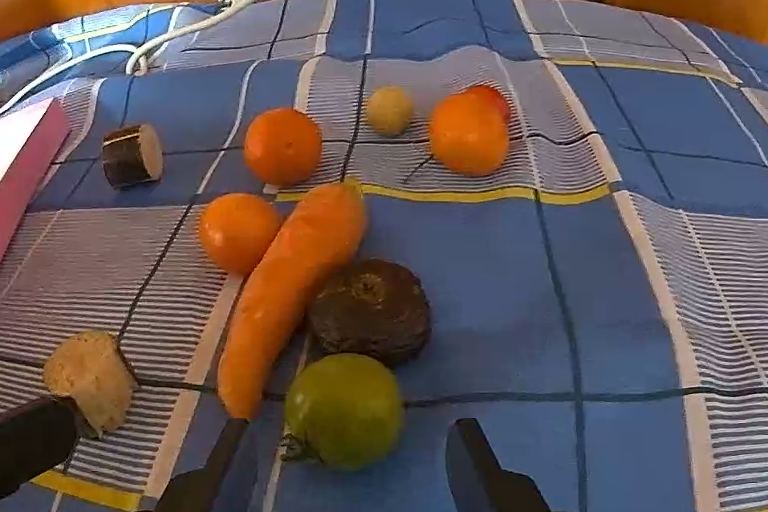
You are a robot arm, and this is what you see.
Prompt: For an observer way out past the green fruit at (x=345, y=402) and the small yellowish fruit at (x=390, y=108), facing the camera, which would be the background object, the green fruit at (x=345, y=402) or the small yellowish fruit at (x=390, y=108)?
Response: the green fruit

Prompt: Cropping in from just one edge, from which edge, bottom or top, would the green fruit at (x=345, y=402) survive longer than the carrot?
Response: top

